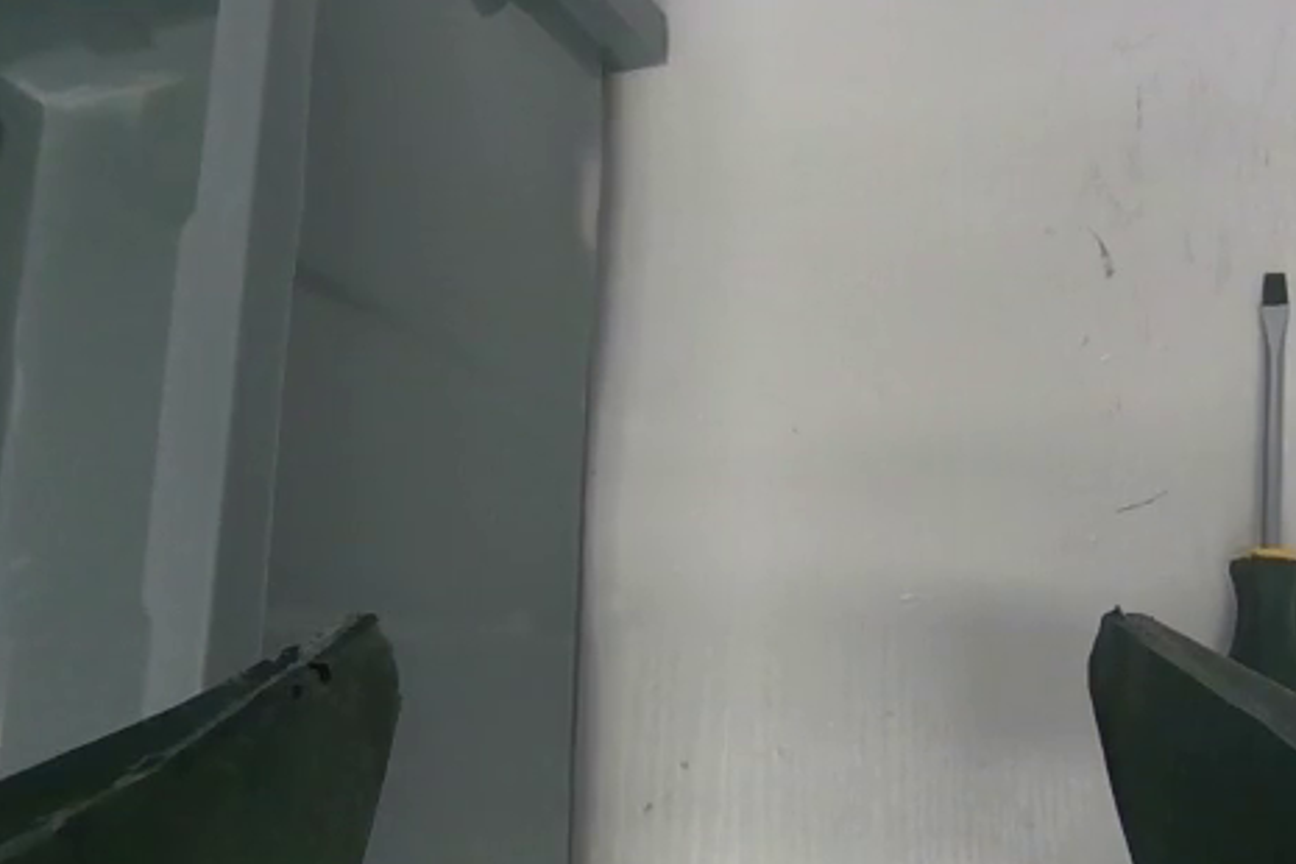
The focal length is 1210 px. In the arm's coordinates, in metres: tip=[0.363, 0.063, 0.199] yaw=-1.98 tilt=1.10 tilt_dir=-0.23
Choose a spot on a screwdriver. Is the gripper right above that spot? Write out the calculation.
Screwdriver: at (1266, 464)
Going straight down, the gripper lands at: (989, 670)
Offset right in the picture ≈ 0.071 m
Offset up in the picture ≈ 0.049 m
Picture right, in the arm's axes = (cos(yaw), sin(yaw)) = (cos(-1.98), sin(-1.98)) = (-0.398, -0.917)
Picture up, in the arm's axes = (-sin(yaw), cos(yaw)) = (0.917, -0.398)
Move = offset right * picture right + offset up * picture up = 0.071 * (-0.398, -0.917) + 0.049 * (0.917, -0.398) = (0.017, -0.085) m
Goal = tip + move = (0.363, 0.063) + (0.017, -0.085) = (0.380, -0.022) m
Length of the move = sqrt(0.017^2 + (-0.085)^2) = 0.087 m
Lined up (within 0.02 m)? 0.087 >= 0.02, so no
